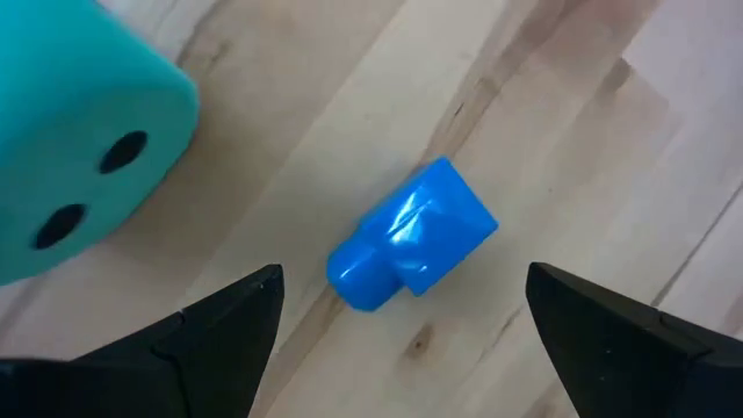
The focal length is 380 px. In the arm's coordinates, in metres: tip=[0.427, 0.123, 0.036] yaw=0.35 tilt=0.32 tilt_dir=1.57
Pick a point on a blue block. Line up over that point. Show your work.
Blue block: at (413, 251)
Spot straight below the gripper: (399, 267)
Error right in the image: about 0.005 m
Error up in the image: about 0.006 m
Image right, in the arm's axes = (cos(yaw), sin(yaw)) = (cos(0.35), sin(0.35)) = (0.939, 0.343)
Image up, in the arm's axes = (-sin(yaw), cos(yaw)) = (-0.343, 0.939)
Move = error right * image right + error up * image up = 0.005 * (0.939, 0.343) + 0.006 * (-0.343, 0.939) = (0.003, 0.007) m
New position = tip + move = (0.427, 0.123) + (0.003, 0.007) = (0.430, 0.130) m
Distance to move = sqrt(0.003^2 + 0.007^2) = 0.008 m
Already lined up (within 0.02 m)? 0.008 < 0.02, so yes
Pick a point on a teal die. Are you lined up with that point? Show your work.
Teal die: at (70, 128)
Spot straight below the gripper: (399, 267)
Error right in the image: about -0.081 m
Error up in the image: about 0.039 m
Image right, in the arm's axes = (cos(yaw), sin(yaw)) = (cos(0.35), sin(0.35)) = (0.939, 0.343)
Image up, in the arm's axes = (-sin(yaw), cos(yaw)) = (-0.343, 0.939)
Move = error right * image right + error up * image up = -0.081 * (0.939, 0.343) + 0.039 * (-0.343, 0.939) = (-0.089, 0.009) m
New position = tip + move = (0.427, 0.123) + (-0.089, 0.009) = (0.338, 0.132) m
Distance to move = sqrt((-0.089)^2 + 0.009^2) = 0.089 m
Lined up (within 0.02 m)? 0.089 >= 0.02, so no
